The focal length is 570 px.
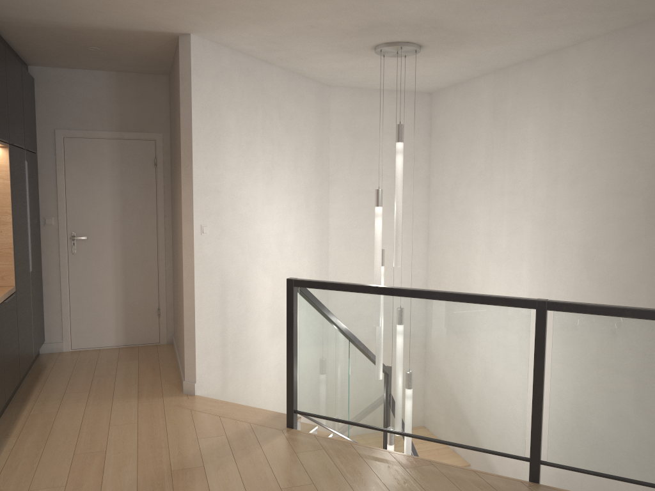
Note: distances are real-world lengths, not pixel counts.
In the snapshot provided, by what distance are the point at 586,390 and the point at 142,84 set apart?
469cm

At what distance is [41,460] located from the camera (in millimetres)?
3290

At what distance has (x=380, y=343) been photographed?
344 cm

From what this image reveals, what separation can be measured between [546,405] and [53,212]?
478 centimetres

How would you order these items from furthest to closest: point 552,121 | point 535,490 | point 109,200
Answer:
point 109,200 > point 552,121 > point 535,490

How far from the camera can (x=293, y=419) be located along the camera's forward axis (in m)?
3.74

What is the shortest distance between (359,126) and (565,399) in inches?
158

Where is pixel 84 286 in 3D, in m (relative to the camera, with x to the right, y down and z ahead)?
(-2.37, 0.40, 5.52)

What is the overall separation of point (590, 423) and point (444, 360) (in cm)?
81

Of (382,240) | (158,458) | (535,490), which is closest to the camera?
(535,490)

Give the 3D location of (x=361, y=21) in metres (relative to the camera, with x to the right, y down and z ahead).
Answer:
(0.23, -1.50, 3.79)

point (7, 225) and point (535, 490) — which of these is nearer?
point (535, 490)

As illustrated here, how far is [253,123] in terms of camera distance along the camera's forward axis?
4871mm

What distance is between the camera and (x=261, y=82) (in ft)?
16.2

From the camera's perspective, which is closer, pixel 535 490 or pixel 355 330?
pixel 535 490

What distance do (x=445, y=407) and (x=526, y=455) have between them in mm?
2240

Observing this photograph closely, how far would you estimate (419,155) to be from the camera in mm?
6522

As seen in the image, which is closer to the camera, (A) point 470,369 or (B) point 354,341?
(A) point 470,369

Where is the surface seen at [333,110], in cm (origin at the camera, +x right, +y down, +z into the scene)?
(7, -147, 615)

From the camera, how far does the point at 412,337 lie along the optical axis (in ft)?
11.0

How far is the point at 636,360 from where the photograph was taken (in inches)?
111

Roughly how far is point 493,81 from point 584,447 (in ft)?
11.6

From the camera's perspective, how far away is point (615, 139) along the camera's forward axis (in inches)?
158
